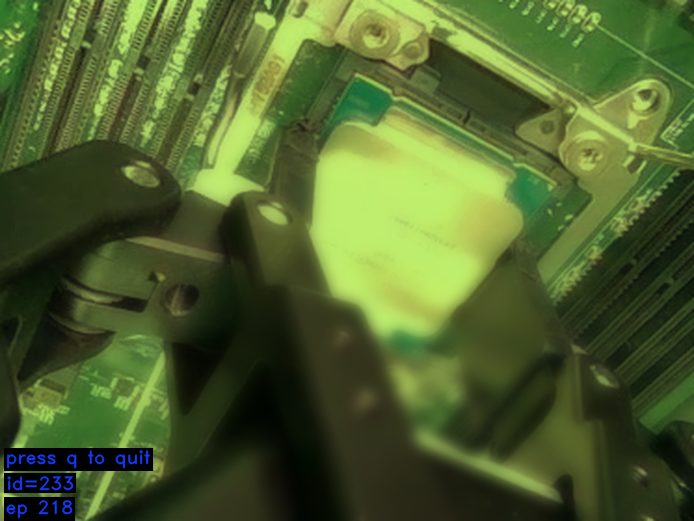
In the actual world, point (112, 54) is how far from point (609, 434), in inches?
4.2
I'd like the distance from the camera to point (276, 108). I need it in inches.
5.6
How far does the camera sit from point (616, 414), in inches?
4.3
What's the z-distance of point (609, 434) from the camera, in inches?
3.9
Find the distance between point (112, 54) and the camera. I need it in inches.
5.3
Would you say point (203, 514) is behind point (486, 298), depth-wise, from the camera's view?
No.
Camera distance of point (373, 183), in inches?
5.6
